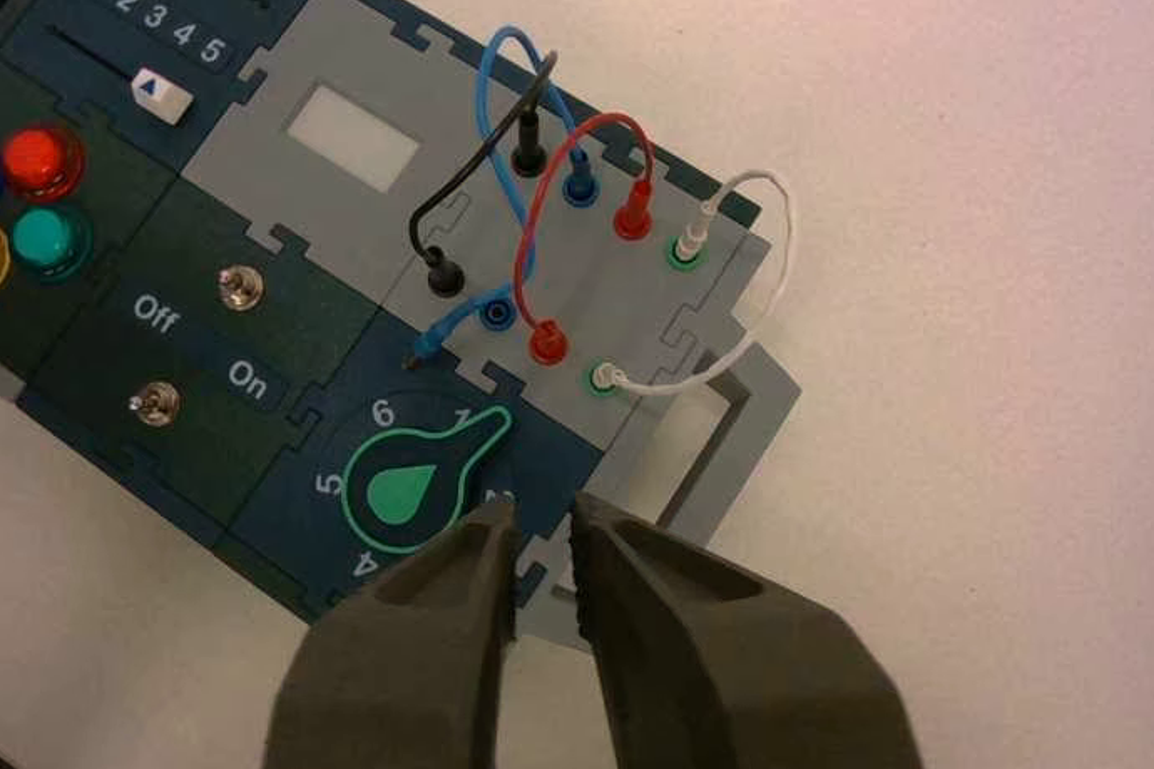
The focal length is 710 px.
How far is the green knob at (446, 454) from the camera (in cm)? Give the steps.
Physical size ~ 6.5 cm
Edge pixels: (348, 525), (509, 411)
Size in the image = sqrt((509 - 348)**2 + (525 - 411)**2) = 197 px
Distance from the camera = focal length * physical size / size in the image = 710 * 6.5 / 197 = 23.4 cm
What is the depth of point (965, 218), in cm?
34.3
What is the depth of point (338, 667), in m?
0.073
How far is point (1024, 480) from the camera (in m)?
0.325
